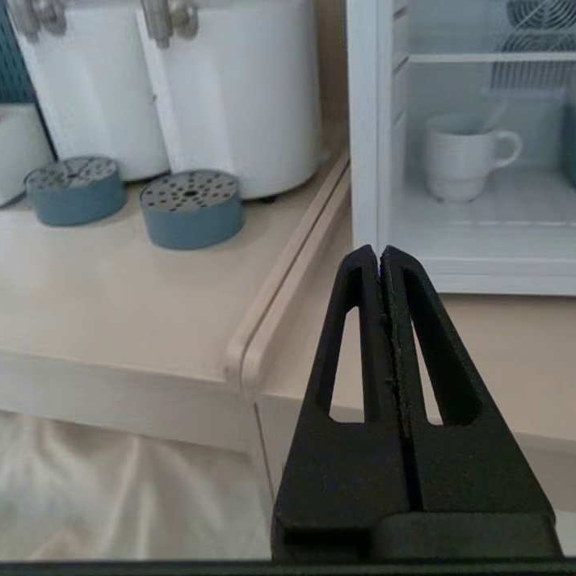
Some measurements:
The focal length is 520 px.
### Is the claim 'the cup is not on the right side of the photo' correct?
No

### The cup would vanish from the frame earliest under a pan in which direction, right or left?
Left

